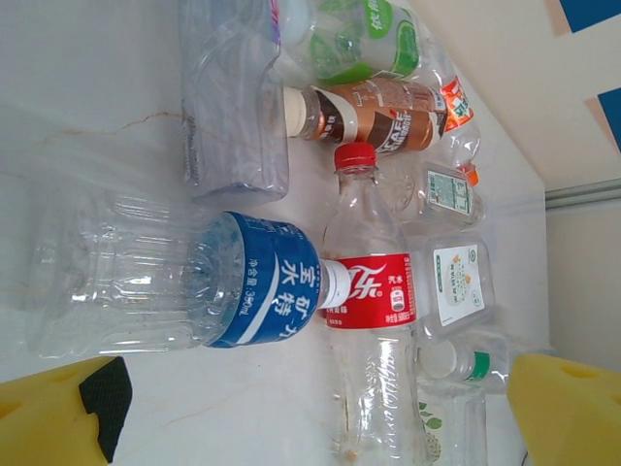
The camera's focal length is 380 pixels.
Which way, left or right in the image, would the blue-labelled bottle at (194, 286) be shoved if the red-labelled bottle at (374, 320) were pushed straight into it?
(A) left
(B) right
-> A
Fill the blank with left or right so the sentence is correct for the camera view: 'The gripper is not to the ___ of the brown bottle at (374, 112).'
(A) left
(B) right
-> B
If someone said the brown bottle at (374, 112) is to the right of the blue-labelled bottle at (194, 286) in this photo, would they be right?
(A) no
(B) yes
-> B
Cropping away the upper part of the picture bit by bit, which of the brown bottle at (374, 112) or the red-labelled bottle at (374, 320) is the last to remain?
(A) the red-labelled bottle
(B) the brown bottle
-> A
